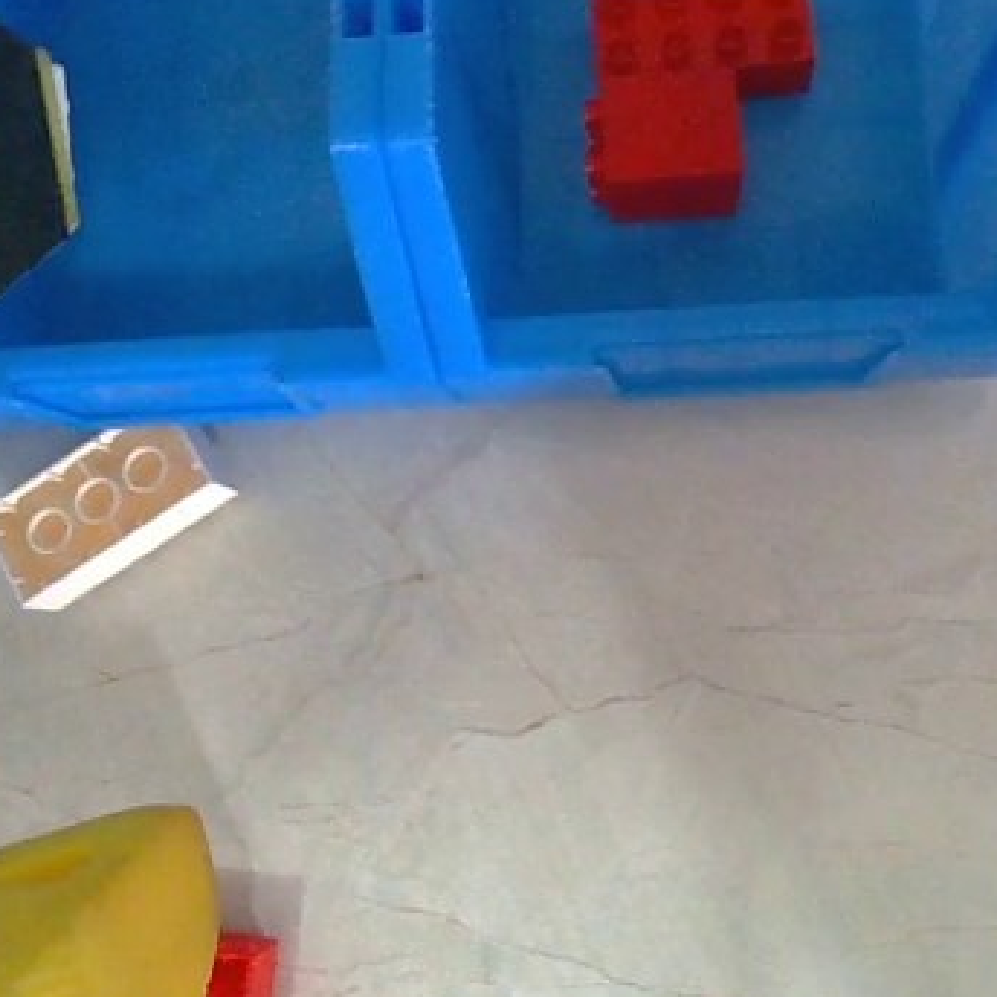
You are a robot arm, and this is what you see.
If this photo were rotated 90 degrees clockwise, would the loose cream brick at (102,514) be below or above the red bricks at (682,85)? Above
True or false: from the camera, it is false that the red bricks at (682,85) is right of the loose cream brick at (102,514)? False
